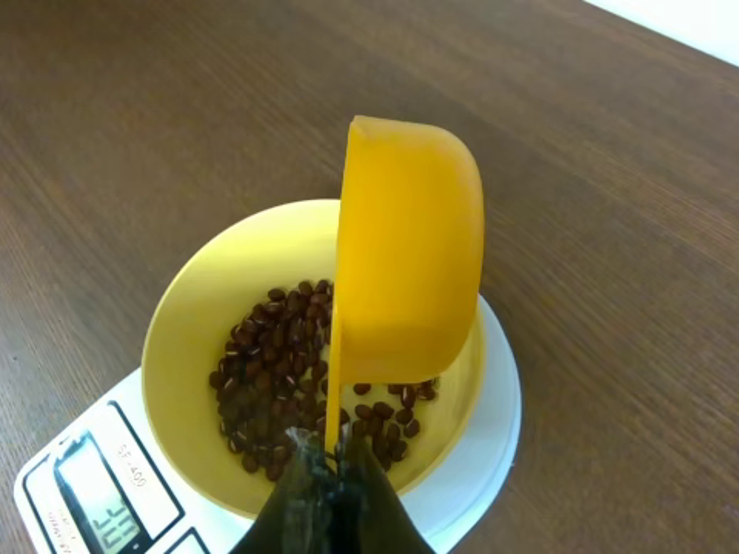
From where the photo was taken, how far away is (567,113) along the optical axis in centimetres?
33.4

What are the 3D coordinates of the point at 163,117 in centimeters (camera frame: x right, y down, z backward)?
(-15.4, -11.9, -36.3)

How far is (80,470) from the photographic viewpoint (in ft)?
0.719

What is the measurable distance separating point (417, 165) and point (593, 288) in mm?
187

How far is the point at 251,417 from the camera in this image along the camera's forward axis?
198mm

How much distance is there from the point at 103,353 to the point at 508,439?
215mm

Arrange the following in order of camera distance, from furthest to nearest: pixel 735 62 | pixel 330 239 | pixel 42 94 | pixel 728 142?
pixel 42 94, pixel 735 62, pixel 728 142, pixel 330 239

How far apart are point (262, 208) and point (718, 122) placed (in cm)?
28.8

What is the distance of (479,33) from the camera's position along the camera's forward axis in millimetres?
383

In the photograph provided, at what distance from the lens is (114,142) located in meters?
0.355

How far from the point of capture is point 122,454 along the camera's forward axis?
21.9 centimetres

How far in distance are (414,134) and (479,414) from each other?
0.123 metres

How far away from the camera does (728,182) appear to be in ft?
0.974

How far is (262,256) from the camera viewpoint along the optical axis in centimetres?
20.9

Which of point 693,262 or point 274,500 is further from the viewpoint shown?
point 693,262

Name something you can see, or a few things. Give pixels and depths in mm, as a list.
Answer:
- bowl (183,330): 191 mm
- small yellow scoop (410,248): 113 mm

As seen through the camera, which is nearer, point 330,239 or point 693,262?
point 330,239

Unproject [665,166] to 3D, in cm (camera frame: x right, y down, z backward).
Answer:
(17.5, -6.5, -30.5)
